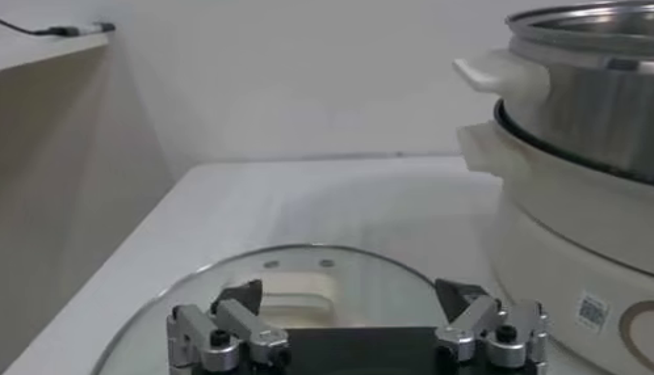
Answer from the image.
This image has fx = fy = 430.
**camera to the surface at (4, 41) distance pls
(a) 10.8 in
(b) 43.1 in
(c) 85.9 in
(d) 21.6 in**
(d) 21.6 in

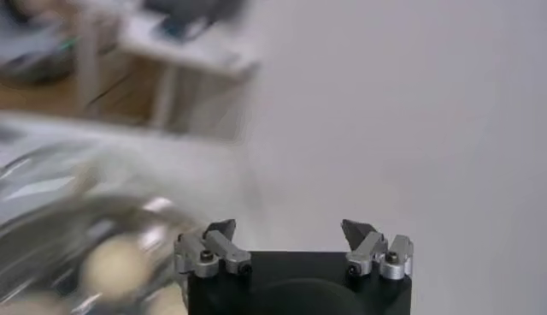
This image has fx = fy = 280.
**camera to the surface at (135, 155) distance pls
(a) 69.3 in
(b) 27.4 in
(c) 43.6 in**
(b) 27.4 in

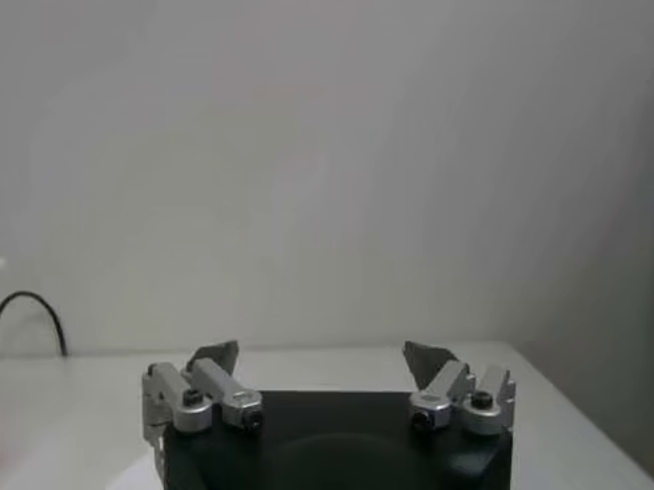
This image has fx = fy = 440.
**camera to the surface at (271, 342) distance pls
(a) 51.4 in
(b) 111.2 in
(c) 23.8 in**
(c) 23.8 in

